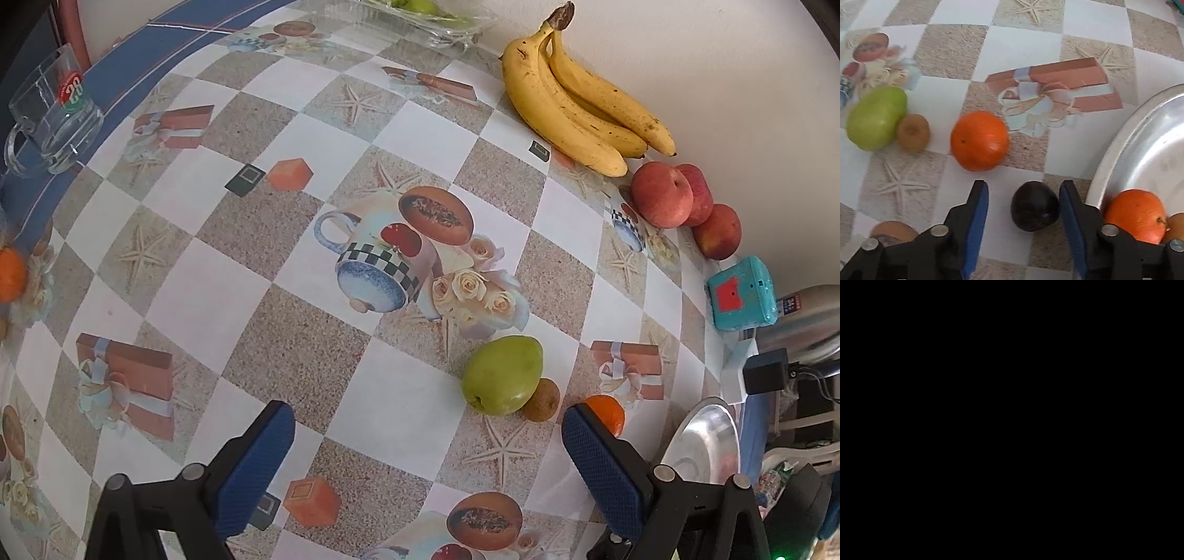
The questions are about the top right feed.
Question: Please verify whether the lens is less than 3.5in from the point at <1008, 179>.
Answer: No

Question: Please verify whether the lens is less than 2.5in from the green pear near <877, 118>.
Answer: No

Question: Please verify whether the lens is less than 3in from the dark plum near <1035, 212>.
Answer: No

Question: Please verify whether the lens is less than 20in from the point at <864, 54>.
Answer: Yes

